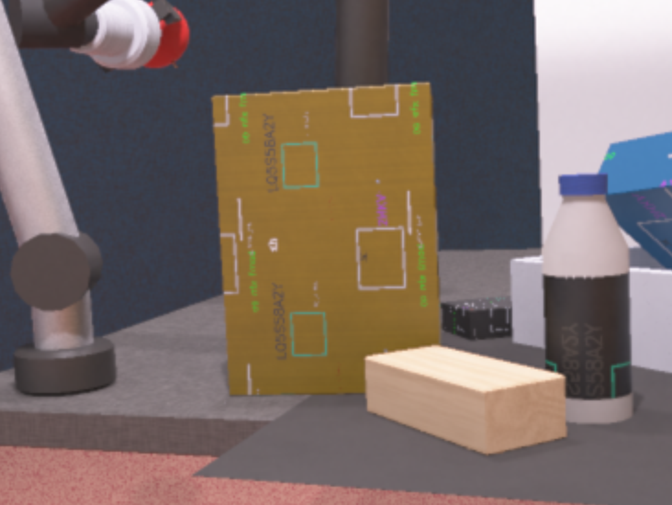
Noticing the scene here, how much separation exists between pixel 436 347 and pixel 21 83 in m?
0.382

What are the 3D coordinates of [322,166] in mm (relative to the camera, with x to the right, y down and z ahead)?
(-10, -63, 719)

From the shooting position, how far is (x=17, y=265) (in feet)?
2.492

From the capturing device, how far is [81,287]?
0.765 metres

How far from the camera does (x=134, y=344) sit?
0.990 meters

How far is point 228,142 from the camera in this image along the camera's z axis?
0.726 m

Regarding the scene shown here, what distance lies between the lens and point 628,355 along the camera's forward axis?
63.3 cm

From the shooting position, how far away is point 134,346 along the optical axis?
979 millimetres

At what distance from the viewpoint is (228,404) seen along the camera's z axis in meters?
0.717

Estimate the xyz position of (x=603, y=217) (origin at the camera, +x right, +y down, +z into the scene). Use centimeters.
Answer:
(16.6, -2.2, 62.5)

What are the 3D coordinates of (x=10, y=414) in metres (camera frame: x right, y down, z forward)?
(-0.244, 0.121, 0.735)

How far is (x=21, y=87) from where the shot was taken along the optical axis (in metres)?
0.769

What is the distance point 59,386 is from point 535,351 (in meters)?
0.398

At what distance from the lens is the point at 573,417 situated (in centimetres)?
63.0
